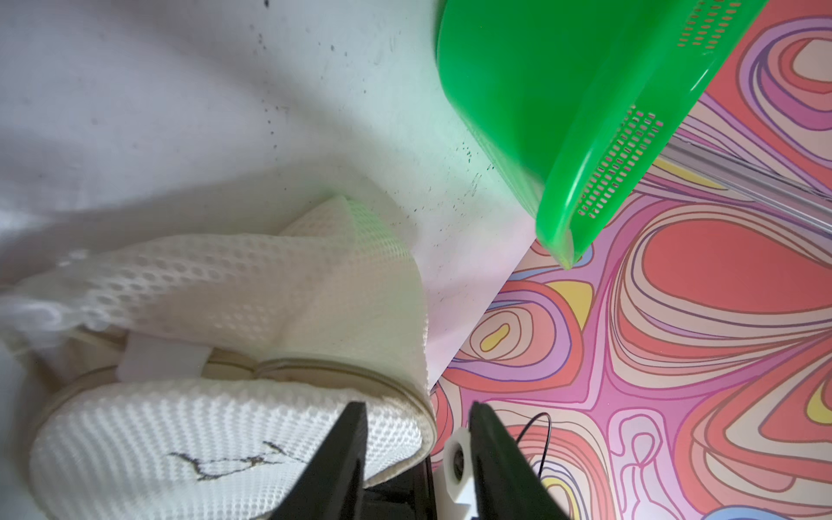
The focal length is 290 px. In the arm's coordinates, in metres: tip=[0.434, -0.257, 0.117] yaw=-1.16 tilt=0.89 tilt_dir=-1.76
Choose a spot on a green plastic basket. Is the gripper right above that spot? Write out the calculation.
Green plastic basket: pixel (573, 83)
Going straight down, the gripper lands at: (267, 245)
Gap right in the picture: about 0.086 m
Gap up in the picture: about 0.066 m
Picture right, in the arm's axes = (cos(yaw), sin(yaw)) = (cos(-1.16), sin(-1.16)) = (0.399, -0.917)
Picture up, in the arm's axes = (-sin(yaw), cos(yaw)) = (0.917, 0.399)
Move = gap right * picture right + gap up * picture up = 0.086 * (0.399, -0.917) + 0.066 * (0.917, 0.399) = (0.095, -0.053) m
New position = tip + move = (0.434, -0.257) + (0.095, -0.053) = (0.529, -0.310) m
Distance to move = sqrt(0.095^2 + (-0.053)^2) = 0.109 m
Lined up (within 0.02 m)? 0.109 >= 0.02, so no
